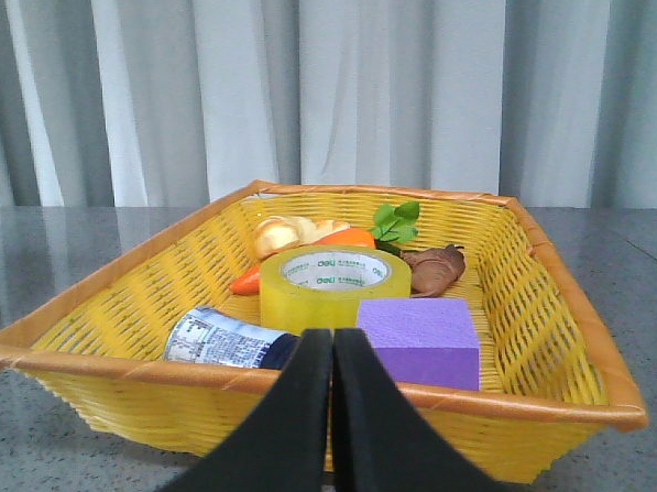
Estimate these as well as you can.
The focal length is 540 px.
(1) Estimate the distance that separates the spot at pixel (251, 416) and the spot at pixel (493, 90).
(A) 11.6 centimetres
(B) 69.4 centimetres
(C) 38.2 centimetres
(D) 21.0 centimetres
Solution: (B) 69.4 centimetres
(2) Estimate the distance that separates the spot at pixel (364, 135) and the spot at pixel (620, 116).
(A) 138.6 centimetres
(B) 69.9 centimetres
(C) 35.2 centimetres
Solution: (C) 35.2 centimetres
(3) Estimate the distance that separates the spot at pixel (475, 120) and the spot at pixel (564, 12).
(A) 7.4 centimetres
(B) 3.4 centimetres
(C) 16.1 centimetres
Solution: (C) 16.1 centimetres
